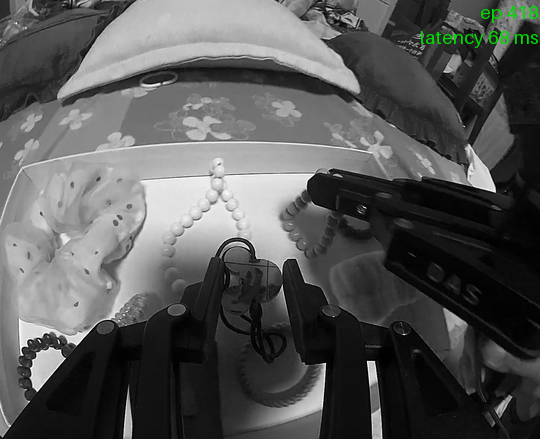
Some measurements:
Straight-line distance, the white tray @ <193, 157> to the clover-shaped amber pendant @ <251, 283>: 0.109m.
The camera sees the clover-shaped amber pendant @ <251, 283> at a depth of 0.123m.
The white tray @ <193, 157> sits 0.175m from the camera.
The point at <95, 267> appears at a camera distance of 0.108m.
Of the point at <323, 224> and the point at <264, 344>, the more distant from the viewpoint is the point at <323, 224>.
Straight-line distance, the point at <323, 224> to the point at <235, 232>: 0.075m.
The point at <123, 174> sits 0.147m from the camera.
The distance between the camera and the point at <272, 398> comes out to 0.122m.
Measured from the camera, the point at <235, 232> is 0.176m away.
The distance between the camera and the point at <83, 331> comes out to 0.107m.
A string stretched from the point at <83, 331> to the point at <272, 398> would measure 0.130m.
